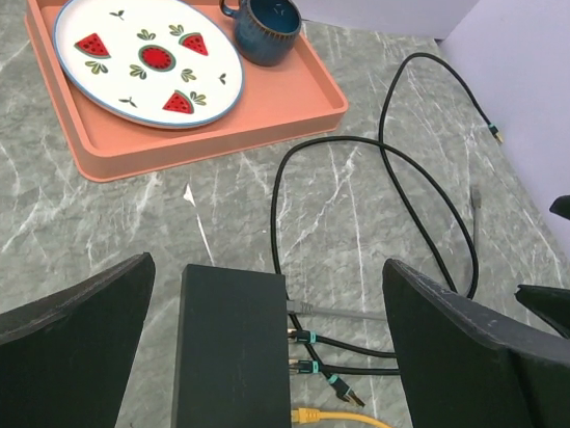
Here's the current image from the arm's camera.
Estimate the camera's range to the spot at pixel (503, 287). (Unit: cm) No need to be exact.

58 centimeters

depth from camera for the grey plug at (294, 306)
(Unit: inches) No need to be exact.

16 inches

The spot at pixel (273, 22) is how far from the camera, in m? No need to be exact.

0.55 meters

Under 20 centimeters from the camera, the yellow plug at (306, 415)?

no

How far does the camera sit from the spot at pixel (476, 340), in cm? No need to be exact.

8 centimeters

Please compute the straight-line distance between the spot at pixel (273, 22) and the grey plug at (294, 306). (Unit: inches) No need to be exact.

15 inches

